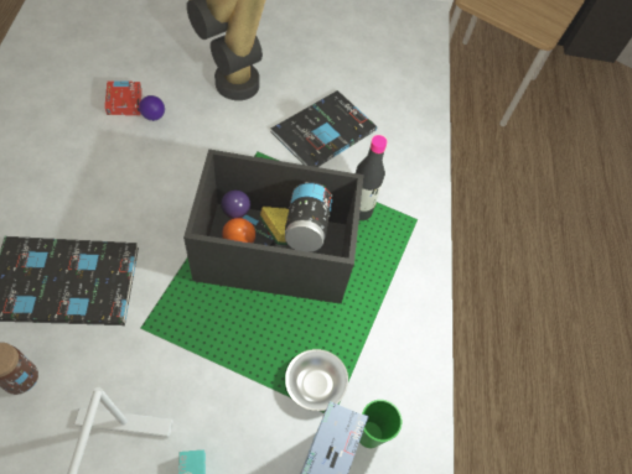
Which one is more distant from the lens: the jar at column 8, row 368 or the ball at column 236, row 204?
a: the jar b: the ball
b: the ball
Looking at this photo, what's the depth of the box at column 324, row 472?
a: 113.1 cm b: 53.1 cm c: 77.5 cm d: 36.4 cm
c: 77.5 cm
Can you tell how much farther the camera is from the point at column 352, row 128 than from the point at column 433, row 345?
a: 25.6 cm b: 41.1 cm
a: 25.6 cm
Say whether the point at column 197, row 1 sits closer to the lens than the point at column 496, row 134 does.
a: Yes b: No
a: Yes
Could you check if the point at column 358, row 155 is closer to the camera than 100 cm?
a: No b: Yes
a: No
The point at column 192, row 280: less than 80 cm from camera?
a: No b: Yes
a: No
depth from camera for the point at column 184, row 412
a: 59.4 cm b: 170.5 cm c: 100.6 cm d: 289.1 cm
c: 100.6 cm
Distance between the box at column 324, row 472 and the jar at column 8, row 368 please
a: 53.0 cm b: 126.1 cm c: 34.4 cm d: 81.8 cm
a: 53.0 cm
